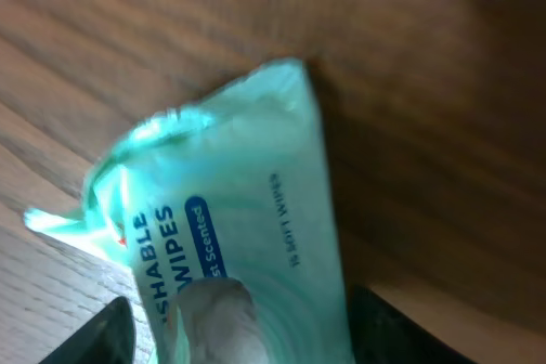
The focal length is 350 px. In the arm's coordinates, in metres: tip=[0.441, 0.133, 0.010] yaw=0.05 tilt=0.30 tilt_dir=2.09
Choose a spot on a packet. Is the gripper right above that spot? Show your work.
Packet: pixel (207, 205)
Where the gripper would land: (228, 322)
Gap right in the image ≈ -0.004 m
Gap up in the image ≈ 0.033 m
Image right, in the arm's axes = (cos(yaw), sin(yaw)) = (cos(0.05), sin(0.05)) = (0.999, 0.050)
Image up, in the arm's axes = (-sin(yaw), cos(yaw)) = (-0.050, 0.999)
Move = gap right * image right + gap up * image up = -0.004 * (0.999, 0.050) + 0.033 * (-0.050, 0.999) = (-0.006, 0.033) m
New position = tip + move = (0.441, 0.133) + (-0.006, 0.033) = (0.435, 0.166) m
Length of the move = sqrt((-0.006)^2 + 0.033^2) = 0.034 m
Lined up (within 0.02 m)? 0.034 >= 0.02, so no
